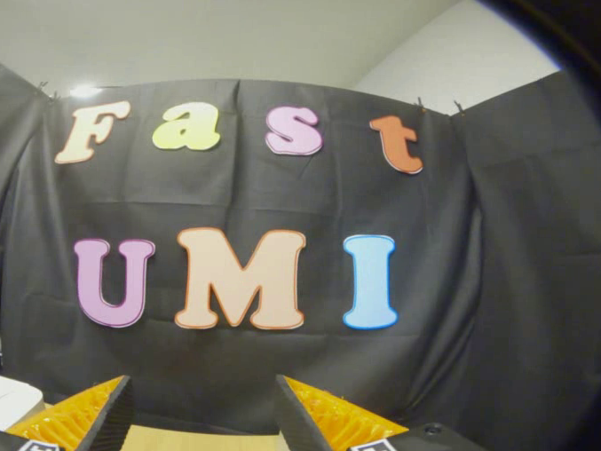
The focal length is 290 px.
the point at (402, 276) distance to camera: 88 cm
closer one (the point at (11, 203), the point at (347, 145)): the point at (11, 203)
the point at (179, 357) depth from viewpoint: 68 cm
the point at (285, 90) depth estimate: 115 cm
the point at (135, 442) z distance from camera: 40 cm
range to the point at (320, 359): 77 cm
d(the point at (11, 203), the point at (320, 359)): 114 cm
